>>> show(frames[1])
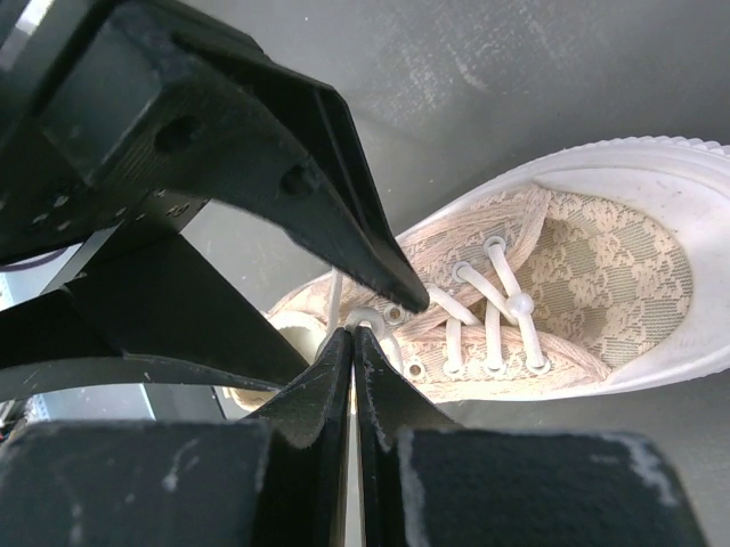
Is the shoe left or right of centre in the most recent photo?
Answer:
right
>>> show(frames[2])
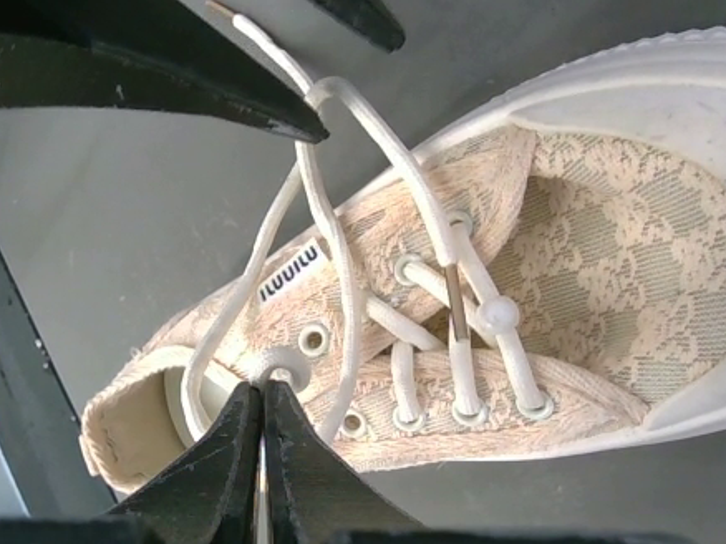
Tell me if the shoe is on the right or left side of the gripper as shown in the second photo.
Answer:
right
